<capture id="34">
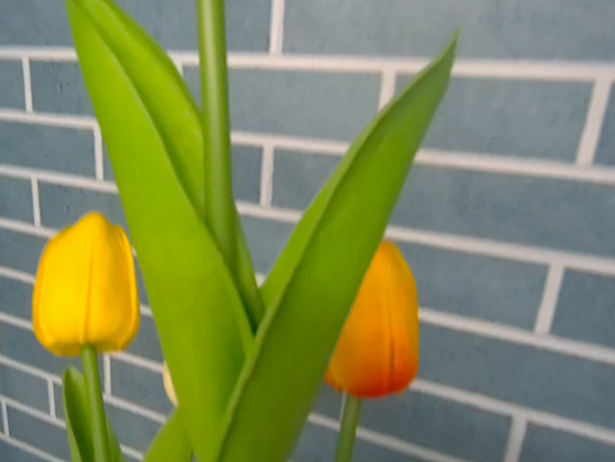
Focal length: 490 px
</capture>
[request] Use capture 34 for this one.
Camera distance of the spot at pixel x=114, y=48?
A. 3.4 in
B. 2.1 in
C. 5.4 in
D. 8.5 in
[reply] A.
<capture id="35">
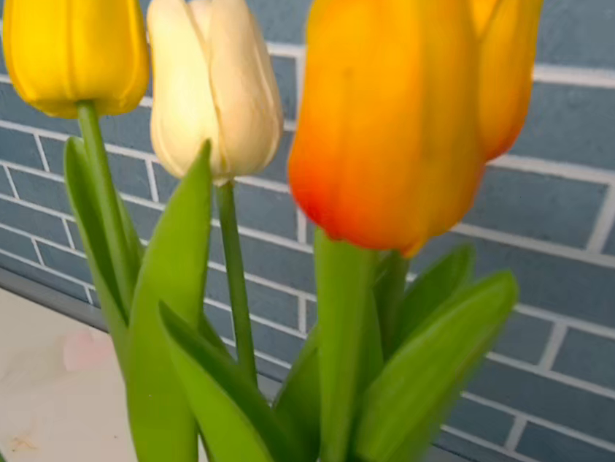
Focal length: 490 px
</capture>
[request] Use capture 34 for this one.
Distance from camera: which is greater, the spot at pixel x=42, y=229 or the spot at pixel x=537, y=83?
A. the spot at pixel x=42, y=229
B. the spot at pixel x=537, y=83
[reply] A.
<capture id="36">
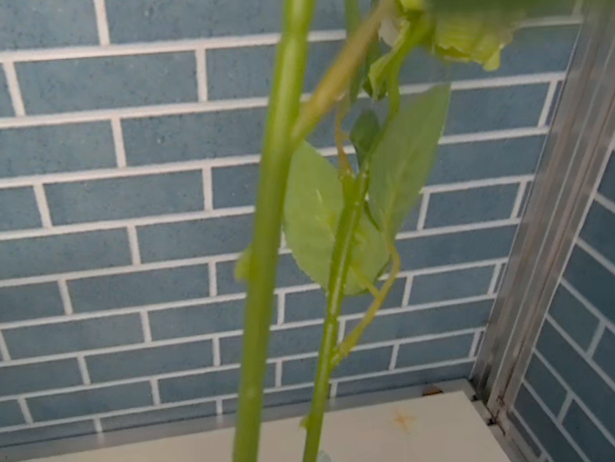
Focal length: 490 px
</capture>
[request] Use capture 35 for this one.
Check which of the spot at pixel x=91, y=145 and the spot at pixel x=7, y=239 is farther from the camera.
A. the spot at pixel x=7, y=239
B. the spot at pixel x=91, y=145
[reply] A.
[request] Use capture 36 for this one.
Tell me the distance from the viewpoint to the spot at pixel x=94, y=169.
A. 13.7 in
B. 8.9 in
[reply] A.
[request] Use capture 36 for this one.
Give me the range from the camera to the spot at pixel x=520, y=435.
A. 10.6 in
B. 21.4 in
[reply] B.
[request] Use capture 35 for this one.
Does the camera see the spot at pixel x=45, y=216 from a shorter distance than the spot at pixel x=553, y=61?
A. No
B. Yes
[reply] A.
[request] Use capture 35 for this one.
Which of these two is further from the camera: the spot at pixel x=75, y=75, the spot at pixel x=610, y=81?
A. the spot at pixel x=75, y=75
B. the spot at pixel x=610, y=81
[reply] B.
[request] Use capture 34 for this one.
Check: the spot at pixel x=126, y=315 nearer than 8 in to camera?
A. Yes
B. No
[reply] A.
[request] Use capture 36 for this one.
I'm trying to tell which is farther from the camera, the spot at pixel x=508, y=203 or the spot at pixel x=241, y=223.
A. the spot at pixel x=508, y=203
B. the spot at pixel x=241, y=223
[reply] A.
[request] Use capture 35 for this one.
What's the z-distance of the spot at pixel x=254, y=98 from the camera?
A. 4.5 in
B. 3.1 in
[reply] A.
